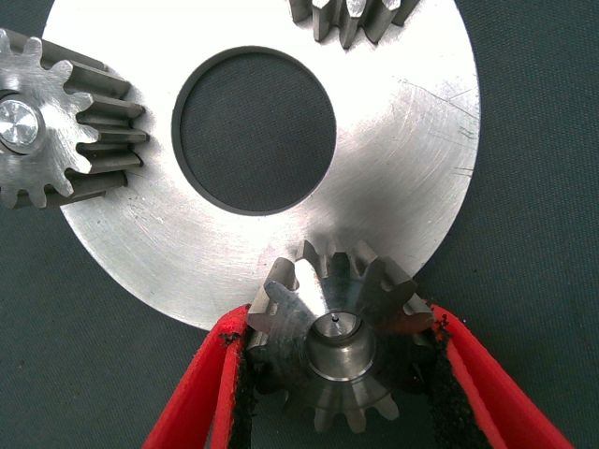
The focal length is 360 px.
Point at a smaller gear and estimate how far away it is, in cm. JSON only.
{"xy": [340, 320], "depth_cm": 8.4}
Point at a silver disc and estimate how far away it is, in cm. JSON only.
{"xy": [197, 259], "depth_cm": 11.9}
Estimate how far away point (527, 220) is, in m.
0.122
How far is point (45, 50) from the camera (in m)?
0.082
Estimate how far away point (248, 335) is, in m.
0.082
